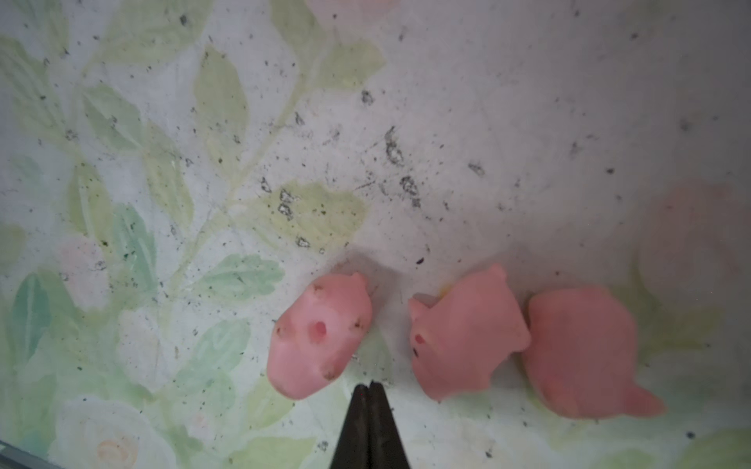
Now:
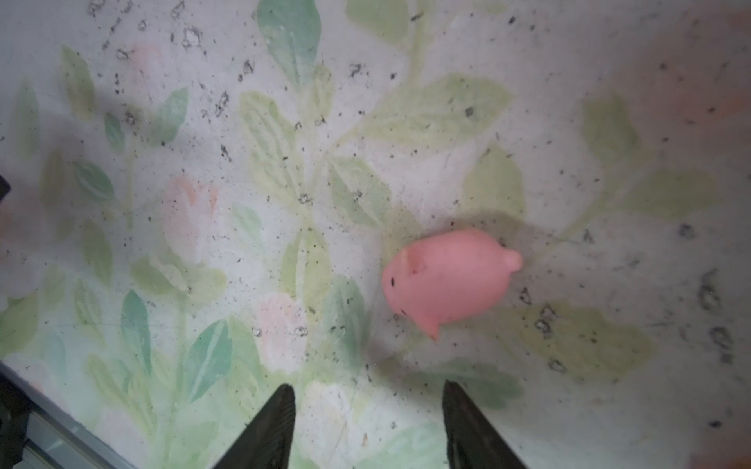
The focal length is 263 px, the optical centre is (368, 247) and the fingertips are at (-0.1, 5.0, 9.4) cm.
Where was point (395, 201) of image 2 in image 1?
[144, 120]
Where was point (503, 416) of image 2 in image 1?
[274, 297]
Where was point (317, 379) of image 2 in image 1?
[125, 307]
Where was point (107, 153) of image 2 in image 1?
out of view
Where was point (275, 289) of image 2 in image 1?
[68, 230]
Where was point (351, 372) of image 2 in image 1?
[150, 293]
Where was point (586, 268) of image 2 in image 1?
[303, 148]
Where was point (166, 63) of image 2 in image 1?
out of view
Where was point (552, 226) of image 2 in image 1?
[270, 115]
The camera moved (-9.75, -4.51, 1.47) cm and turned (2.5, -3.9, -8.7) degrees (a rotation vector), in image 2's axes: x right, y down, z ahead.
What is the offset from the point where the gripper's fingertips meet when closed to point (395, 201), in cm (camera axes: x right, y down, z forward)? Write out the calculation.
Same point in image 1: (144, 120)
Lens distortion: small
Corrected for the turn = (144, 120) rotated by (-2.5, 3.9, 8.7) degrees = (196, 111)
Disparity in x = 196 - 395 = -199 px
Pixels from centre = 196 - 368 = -172 px
Depth = (focal length · move right - pixels from centre · move ahead) / disparity = (263 · (-9.75) - (-172) · 1.47) / (-199) = (-2564.25 - (-252.84)) / (-199) = -2311.41 / (-199) = 11.6 cm
Right of the camera = (x - centre x) · depth / focal length = (395 - 368) · 11.6 / 263 = 1.2 cm
Down from the camera = (y - centre y) · depth / focal length = (201 - 247) · 11.6 / 263 = -2.0 cm
From the fingertips = (right, down, depth) - fingertips = (1.2, -2.0, 11.6) - (-0.1, 5.0, 9.4) = (1.3, -7.0, 2.2) cm
If I closed now, would that point be between the fingertips? no
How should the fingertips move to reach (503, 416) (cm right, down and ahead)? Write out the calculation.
Same point in image 1: (274, 297)
Lens distortion: small
Corrected for the turn = (274, 297) rotated by (-2.5, 3.9, 8.7) degrees = (286, 294)
Disparity in x = 286 - 503 = -217 px
Pixels from centre = 286 - 368 = -82 px
Depth = (focal length · move right - pixels from centre · move ahead) / disparity = (263 · (-9.75) - (-82) · 1.47) / (-217) = (-2564.25 - (-120.54)) / (-217) = -2443.71 / (-217) = 11.3 cm
Right of the camera ≈ 5.9 cm
Down from the camera ≈ 6.8 cm
From the fingertips = (right, down, depth) - fingertips = (5.9, 6.8, 11.3) - (-0.1, 5.0, 9.4) = (6.0, 1.8, 1.9) cm
If I closed now, would that point be between the fingertips? no
